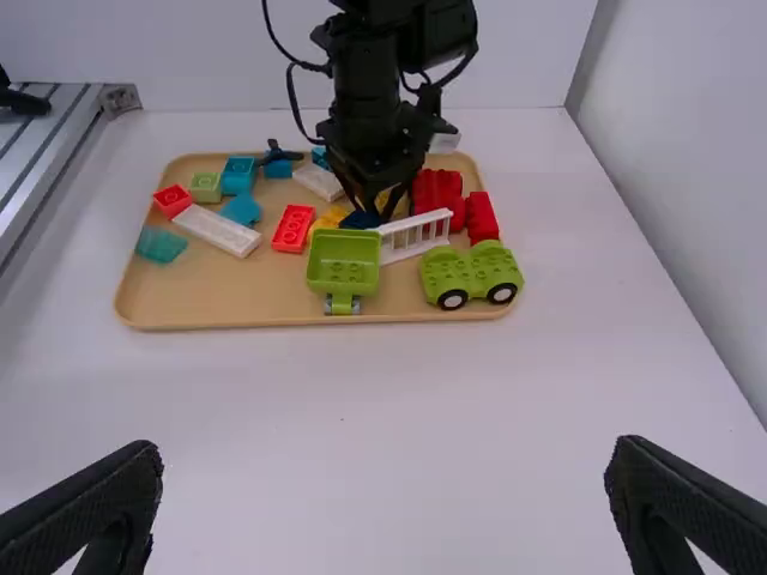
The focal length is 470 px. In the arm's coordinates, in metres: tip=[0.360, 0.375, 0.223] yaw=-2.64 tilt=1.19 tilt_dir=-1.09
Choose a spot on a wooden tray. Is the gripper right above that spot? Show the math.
Wooden tray: at (240, 314)
Spot straight below the gripper: below the picture
Offset right in the picture ≈ -0.125 m
Offset up in the picture ≈ 0.241 m
Picture right, in the arm's axes = (cos(yaw), sin(yaw)) = (cos(-2.64), sin(-2.64)) = (-0.877, -0.481)
Picture up, in the arm's axes = (-sin(yaw), cos(yaw)) = (0.481, -0.877)
Move = offset right * picture right + offset up * picture up = -0.125 * (-0.877, -0.481) + 0.241 * (0.481, -0.877) = (0.226, -0.151) m
New position = tip + move = (0.360, 0.375) + (0.226, -0.151) = (0.586, 0.224) m
Distance to move = sqrt(0.226^2 + (-0.151)^2) = 0.272 m
Lined up (within 0.02 m)? 0.272 >= 0.02, so no
